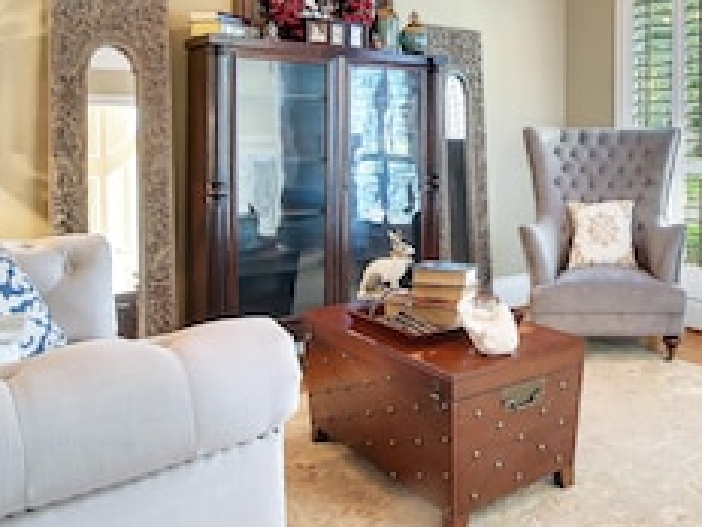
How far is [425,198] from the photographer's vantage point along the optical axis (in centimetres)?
416

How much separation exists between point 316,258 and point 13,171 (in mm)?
1292

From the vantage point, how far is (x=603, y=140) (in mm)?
3928

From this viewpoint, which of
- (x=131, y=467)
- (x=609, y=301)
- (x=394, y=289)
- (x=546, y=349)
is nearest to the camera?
(x=131, y=467)

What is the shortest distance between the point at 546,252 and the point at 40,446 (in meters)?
2.84

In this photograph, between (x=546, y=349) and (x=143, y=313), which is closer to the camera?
(x=546, y=349)

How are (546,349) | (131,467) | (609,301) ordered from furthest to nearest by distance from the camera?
(609,301) → (546,349) → (131,467)

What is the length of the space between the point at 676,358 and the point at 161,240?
8.26 ft

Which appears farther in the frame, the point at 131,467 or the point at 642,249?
the point at 642,249

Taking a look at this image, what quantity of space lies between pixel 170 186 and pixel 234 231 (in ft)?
1.15

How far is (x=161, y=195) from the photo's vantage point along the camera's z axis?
3.70 meters

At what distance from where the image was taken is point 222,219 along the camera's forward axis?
12.0 feet

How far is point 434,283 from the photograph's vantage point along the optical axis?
8.40 ft

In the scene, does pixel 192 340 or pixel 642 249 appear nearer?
pixel 192 340

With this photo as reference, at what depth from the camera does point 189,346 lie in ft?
4.69

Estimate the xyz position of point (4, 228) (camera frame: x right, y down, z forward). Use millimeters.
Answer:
(-1301, -195, 3549)

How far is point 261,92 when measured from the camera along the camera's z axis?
12.1 ft

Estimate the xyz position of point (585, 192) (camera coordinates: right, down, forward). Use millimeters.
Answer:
(1339, -400, 3968)

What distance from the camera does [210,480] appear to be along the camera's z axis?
148 cm

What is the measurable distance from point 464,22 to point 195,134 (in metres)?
1.79

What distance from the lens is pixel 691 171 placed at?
393cm

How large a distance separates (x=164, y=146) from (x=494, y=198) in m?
2.00

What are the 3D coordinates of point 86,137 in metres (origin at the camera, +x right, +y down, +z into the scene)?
(-1.05, -0.58, 3.57)
